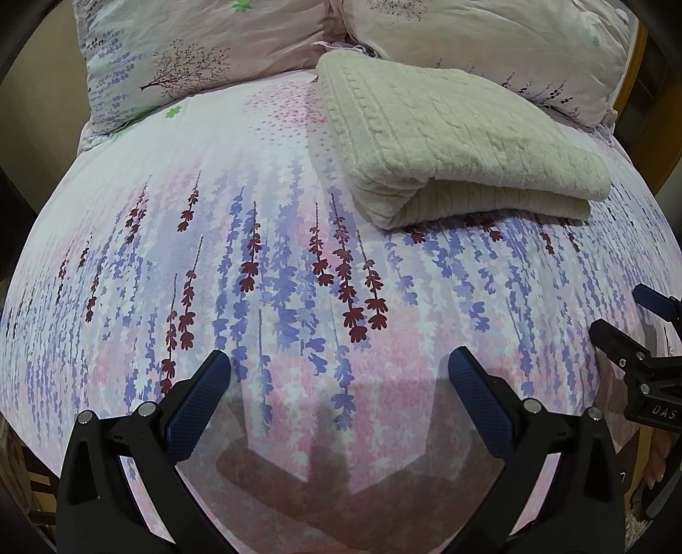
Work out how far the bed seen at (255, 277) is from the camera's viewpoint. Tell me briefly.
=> 13.1cm, roughly.
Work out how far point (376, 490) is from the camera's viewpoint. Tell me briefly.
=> 8.3cm, roughly.
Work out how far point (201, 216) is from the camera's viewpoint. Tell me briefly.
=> 15.2cm, roughly.
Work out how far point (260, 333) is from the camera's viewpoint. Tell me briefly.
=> 11.7cm, roughly.
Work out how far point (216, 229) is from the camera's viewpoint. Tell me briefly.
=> 14.7cm, roughly.
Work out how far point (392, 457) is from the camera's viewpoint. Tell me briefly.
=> 9.0cm, roughly.
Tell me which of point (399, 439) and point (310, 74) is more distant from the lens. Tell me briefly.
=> point (310, 74)
